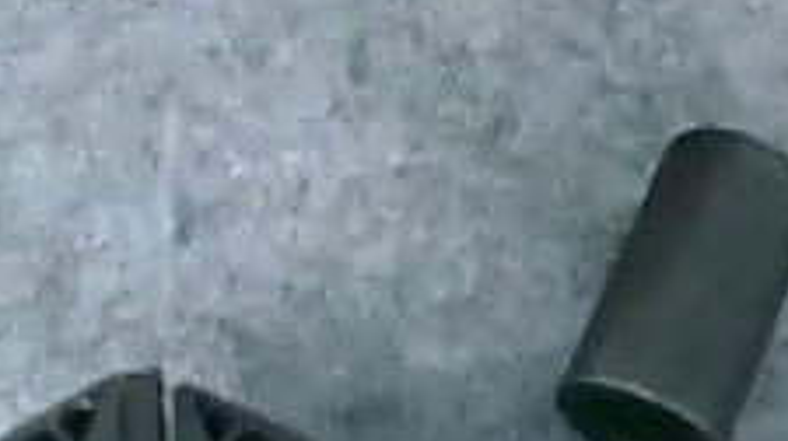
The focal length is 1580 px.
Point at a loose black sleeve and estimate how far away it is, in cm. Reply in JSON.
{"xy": [691, 299], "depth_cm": 16.4}
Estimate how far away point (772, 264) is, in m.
0.168
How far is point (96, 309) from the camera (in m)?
0.180
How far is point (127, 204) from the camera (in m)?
0.186
